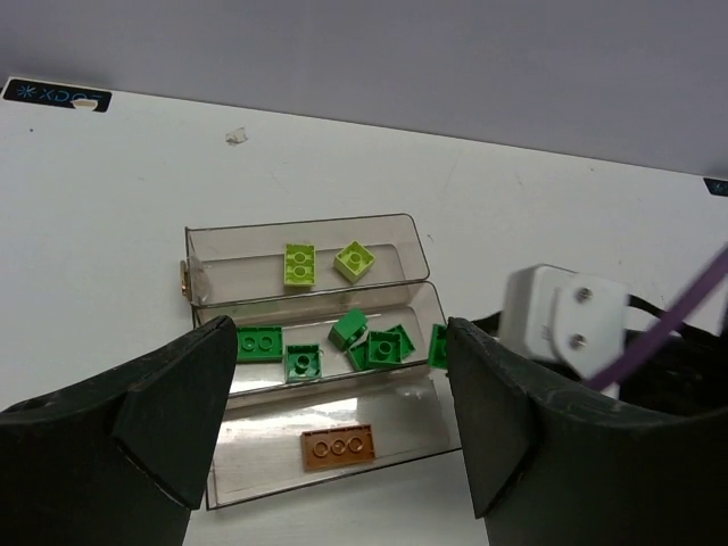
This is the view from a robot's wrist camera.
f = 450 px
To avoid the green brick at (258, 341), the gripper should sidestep right.
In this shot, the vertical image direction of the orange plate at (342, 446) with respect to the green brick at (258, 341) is down.
